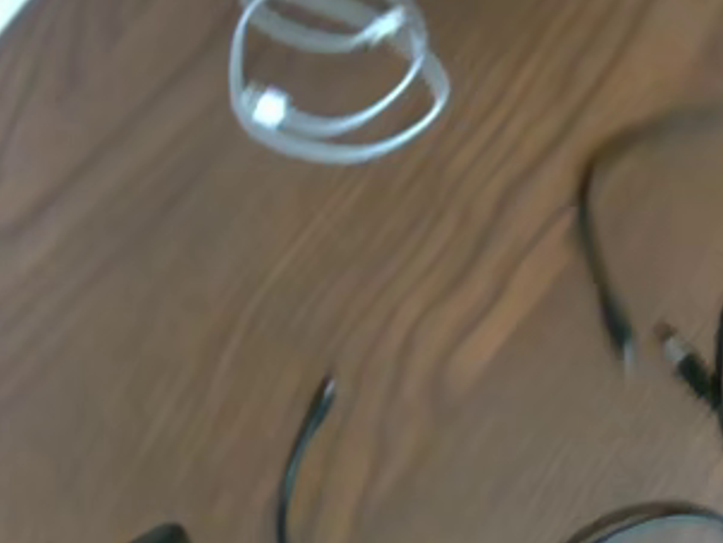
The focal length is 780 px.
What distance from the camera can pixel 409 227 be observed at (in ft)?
1.41

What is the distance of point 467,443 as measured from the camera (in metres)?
0.40

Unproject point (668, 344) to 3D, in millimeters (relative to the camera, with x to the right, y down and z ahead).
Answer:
(156, 37, 377)

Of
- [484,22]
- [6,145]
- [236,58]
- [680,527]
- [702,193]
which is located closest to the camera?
[680,527]

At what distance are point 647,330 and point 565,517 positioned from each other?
10.5cm

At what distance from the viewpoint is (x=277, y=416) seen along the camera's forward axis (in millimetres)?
428

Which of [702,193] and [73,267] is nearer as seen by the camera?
[702,193]

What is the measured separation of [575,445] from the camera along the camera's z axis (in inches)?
15.00

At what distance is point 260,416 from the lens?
43.1 centimetres

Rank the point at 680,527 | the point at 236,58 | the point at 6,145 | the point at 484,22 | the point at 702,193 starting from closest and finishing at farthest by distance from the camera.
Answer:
1. the point at 680,527
2. the point at 702,193
3. the point at 484,22
4. the point at 236,58
5. the point at 6,145

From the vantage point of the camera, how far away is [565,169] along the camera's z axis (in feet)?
1.34

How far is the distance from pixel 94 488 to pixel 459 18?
0.33 metres

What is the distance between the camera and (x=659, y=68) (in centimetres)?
40.7

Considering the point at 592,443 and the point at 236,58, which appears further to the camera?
the point at 236,58

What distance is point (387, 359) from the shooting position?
41.7 cm

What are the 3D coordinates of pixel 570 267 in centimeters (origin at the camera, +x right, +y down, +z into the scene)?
(11.0, -0.2, 39.9)

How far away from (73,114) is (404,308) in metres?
0.23

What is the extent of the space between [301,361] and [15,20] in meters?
0.28

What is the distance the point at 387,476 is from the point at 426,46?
23.7 centimetres

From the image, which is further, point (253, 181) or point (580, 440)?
point (253, 181)

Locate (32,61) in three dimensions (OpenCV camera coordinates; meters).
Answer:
(-0.189, -0.123, 0.513)

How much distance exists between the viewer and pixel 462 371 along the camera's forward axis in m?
0.41

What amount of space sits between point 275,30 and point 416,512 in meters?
0.28
